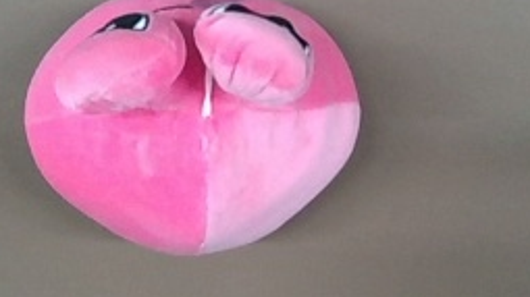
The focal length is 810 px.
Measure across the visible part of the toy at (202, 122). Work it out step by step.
True span ≈ 15.3 cm
Opposite edges: (91, 11), (294, 214)
Apparent span = √((294 − 91)² + (214 − 11)²) = 287 px
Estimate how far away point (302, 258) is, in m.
0.553
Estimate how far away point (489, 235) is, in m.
0.551
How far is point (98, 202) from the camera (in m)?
0.420
